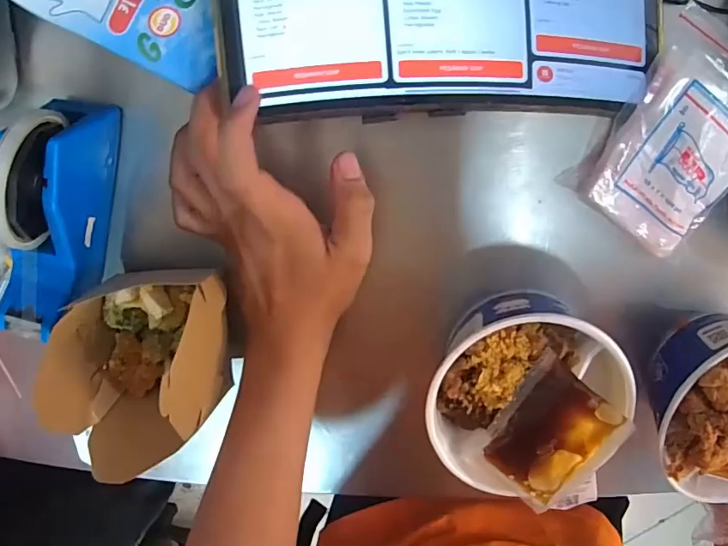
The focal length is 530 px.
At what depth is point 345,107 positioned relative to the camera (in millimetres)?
280

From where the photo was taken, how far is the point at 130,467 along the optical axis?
301 mm

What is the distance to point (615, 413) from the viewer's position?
10.64 inches

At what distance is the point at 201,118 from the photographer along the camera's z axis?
0.276 m

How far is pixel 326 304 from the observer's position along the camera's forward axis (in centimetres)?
31.2

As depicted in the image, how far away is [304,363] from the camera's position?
32.0cm

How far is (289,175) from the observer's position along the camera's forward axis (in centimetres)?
38.3

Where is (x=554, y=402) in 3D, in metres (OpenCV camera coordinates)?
(0.109, 0.071, 0.280)

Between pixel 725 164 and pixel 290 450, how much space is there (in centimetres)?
32.2

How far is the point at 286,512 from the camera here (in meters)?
0.315

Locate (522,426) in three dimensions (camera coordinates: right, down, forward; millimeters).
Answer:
(94, 88, 292)

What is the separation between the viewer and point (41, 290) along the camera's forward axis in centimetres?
30.4

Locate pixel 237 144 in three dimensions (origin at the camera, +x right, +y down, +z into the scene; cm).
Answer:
(-6.2, -6.5, 25.3)
